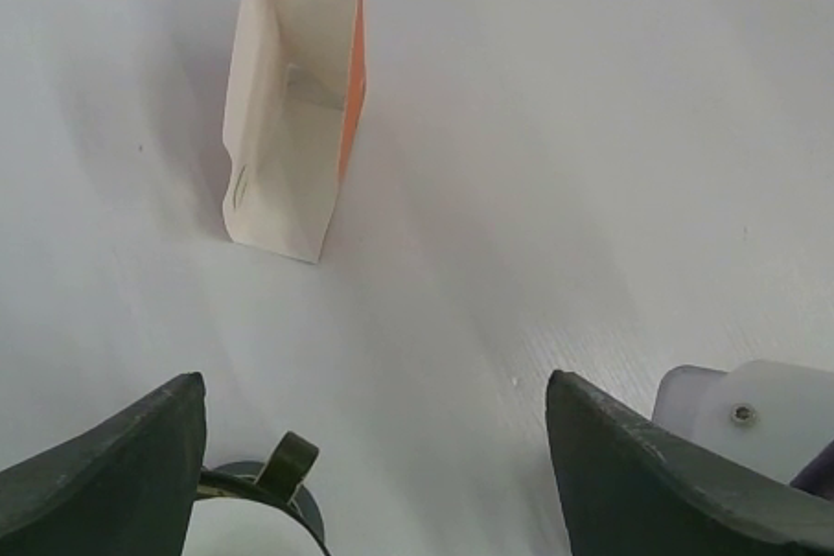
[INFO] forward distance from fingertips along the approach axis to the orange-and-white box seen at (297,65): 31 centimetres
[INFO] the orange-and-white box L-R distance from jaws: Left by 5 centimetres
